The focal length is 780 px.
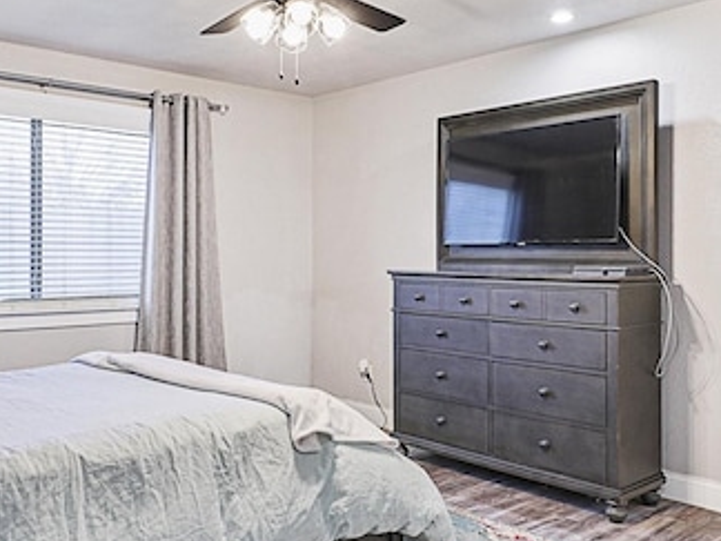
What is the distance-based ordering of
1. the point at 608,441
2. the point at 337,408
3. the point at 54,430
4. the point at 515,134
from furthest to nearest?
1. the point at 515,134
2. the point at 608,441
3. the point at 337,408
4. the point at 54,430

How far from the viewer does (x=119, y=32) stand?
4.00 meters

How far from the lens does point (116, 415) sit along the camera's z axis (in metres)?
2.27

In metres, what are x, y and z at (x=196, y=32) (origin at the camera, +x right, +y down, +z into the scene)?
(-0.85, -1.24, 4.00)

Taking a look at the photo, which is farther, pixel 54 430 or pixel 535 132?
pixel 535 132

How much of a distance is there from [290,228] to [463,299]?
73.6 inches

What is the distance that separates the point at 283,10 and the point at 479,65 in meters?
2.23

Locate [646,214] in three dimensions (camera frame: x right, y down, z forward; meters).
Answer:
(1.37, -0.27, 3.80)

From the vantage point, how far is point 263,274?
544 cm

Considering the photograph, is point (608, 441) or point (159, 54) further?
point (159, 54)

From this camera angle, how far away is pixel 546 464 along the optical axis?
379 centimetres

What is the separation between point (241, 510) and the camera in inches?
86.1

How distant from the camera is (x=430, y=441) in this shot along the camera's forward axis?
435cm

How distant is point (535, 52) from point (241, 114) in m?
2.01

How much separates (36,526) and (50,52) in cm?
328

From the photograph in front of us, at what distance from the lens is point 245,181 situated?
209 inches

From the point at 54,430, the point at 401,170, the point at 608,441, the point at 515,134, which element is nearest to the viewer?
the point at 54,430

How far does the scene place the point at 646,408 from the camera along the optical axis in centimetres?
369

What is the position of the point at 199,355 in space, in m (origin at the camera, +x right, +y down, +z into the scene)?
(-1.00, 0.52, 4.81)

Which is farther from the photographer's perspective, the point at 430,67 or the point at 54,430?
the point at 430,67

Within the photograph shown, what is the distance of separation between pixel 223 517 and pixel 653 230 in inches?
102

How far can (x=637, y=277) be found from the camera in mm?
3718

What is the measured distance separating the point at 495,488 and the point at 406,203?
1.91m
